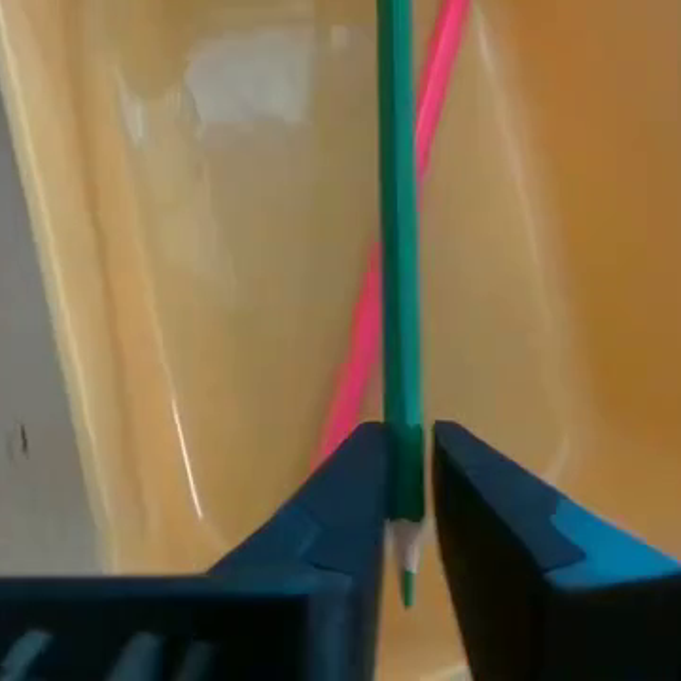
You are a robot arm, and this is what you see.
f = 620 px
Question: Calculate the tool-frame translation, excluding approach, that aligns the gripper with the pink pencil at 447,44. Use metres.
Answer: right by 0.016 m, up by 0.075 m

